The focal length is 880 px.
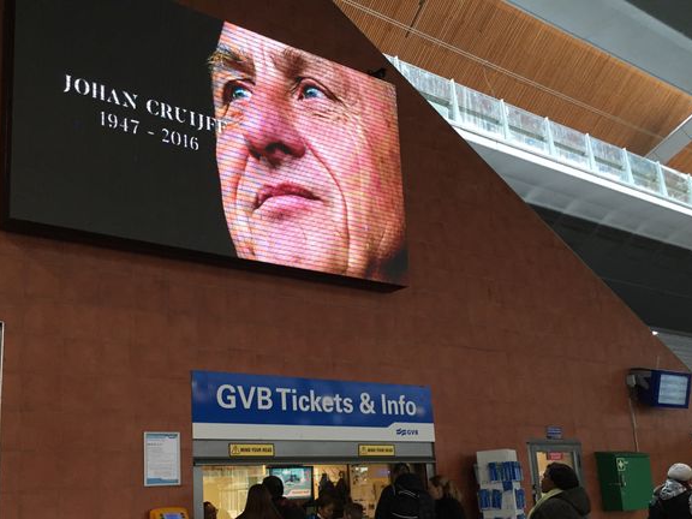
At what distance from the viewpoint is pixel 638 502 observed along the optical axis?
9.12m

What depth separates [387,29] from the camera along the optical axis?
1483cm

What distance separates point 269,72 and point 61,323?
282 cm

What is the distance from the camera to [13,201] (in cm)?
547

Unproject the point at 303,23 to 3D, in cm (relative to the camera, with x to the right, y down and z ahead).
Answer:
(-39, -217, 805)

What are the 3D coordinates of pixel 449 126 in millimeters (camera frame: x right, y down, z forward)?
(1073, -1372, 9101)

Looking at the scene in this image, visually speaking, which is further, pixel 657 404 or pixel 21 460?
pixel 657 404

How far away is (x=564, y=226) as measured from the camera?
573 inches

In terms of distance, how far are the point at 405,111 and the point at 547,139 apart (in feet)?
17.7

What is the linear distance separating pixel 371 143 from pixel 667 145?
551 inches

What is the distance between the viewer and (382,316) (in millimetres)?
7742

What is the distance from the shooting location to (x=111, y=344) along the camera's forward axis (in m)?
5.93

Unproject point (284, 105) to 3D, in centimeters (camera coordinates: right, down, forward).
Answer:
(-52, -129, 734)

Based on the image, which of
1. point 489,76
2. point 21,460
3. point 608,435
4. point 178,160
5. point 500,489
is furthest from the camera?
point 489,76

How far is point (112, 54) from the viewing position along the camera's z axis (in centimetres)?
629

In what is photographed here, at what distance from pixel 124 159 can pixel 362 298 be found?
2.50 metres

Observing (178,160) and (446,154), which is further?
(446,154)

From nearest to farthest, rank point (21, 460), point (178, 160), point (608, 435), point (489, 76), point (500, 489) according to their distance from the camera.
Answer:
point (21, 460) < point (178, 160) < point (500, 489) < point (608, 435) < point (489, 76)

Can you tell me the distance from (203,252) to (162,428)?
50.9 inches

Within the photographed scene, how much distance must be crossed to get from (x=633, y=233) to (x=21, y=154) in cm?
1228

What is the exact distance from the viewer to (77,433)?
558 centimetres

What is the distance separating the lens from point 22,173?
18.3 feet
